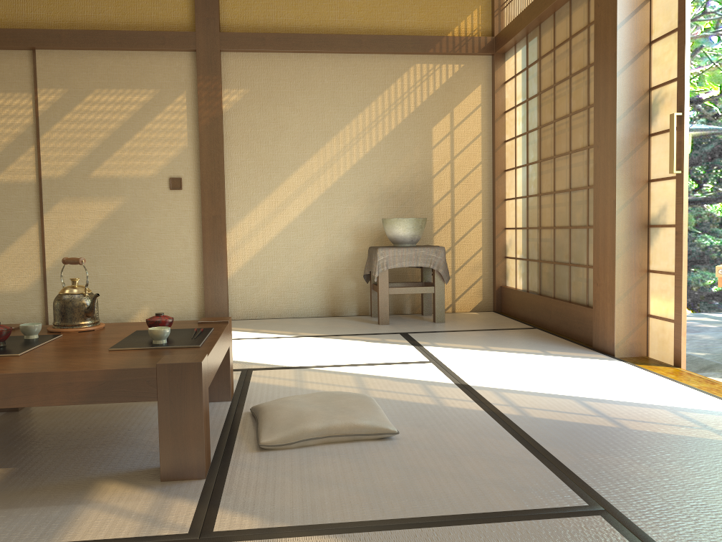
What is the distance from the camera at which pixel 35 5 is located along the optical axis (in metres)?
5.06

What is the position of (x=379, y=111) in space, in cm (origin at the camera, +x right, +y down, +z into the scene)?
(16, -136, 543)

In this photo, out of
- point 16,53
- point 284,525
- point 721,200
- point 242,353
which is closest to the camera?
point 284,525

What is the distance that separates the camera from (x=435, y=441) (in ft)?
7.15

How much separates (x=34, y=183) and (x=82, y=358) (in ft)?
12.4

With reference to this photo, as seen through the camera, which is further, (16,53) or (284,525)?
(16,53)

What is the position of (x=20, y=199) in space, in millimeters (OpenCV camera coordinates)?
(-2772, -580, 5166)

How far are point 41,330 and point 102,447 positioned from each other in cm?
69

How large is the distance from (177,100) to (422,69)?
6.83 feet

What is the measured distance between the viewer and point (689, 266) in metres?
8.95

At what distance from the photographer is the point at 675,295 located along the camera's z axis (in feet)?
10.8

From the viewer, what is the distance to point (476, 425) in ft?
7.69

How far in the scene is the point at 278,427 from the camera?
217cm

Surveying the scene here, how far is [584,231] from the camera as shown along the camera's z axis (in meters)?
4.08

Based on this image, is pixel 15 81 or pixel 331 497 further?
pixel 15 81

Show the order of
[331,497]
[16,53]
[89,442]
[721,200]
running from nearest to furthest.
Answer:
[331,497]
[89,442]
[16,53]
[721,200]

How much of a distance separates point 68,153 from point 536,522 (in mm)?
4832

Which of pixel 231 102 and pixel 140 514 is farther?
pixel 231 102

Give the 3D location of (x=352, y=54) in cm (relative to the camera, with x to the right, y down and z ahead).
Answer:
(-7, -183, 537)

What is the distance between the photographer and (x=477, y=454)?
2.05 m

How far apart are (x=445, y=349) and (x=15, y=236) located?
3.67 metres

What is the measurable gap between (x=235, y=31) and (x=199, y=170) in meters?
1.18

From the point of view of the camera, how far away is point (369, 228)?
5.48m
